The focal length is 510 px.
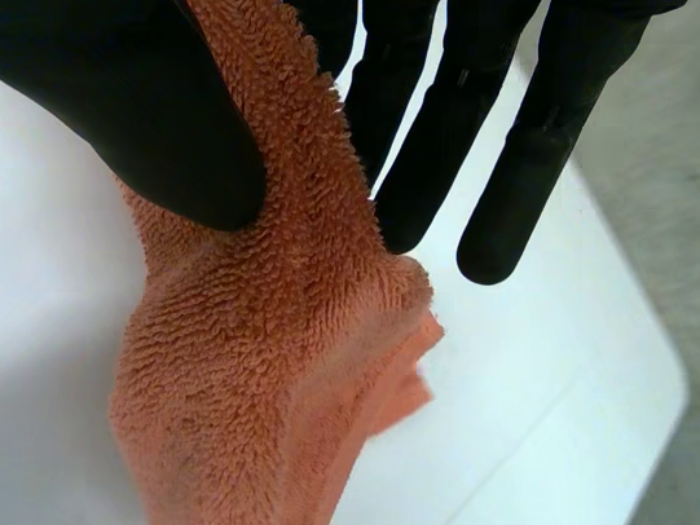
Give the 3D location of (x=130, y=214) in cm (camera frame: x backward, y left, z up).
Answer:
(-27.3, 12.0, 2.6)

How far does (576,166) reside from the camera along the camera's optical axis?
0.666 meters

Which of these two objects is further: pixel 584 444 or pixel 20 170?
pixel 584 444

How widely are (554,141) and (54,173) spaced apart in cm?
24.2

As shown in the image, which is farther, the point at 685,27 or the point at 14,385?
the point at 685,27

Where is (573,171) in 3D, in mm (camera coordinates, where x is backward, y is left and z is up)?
(-657, -283, 116)

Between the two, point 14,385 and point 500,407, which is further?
point 500,407

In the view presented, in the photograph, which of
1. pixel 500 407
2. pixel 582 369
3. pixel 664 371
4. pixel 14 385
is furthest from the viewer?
pixel 664 371

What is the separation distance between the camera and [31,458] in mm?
210

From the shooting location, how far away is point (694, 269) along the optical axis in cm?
61.3

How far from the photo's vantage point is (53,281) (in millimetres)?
239

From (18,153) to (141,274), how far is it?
0.281 feet

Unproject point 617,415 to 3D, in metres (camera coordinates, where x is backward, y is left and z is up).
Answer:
(-0.511, -0.265, -0.152)

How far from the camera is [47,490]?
8.22 inches

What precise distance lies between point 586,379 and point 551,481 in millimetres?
126

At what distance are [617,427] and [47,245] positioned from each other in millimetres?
514

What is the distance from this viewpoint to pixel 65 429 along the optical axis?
0.221m

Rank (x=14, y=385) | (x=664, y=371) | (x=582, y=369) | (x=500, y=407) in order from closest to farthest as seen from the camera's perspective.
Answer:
(x=14, y=385), (x=500, y=407), (x=582, y=369), (x=664, y=371)

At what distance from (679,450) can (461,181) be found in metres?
0.510

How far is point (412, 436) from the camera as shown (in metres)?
0.340

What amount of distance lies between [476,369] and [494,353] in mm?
30

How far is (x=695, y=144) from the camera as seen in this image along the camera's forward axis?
577 millimetres

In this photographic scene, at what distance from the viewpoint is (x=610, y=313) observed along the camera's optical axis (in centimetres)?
58.0
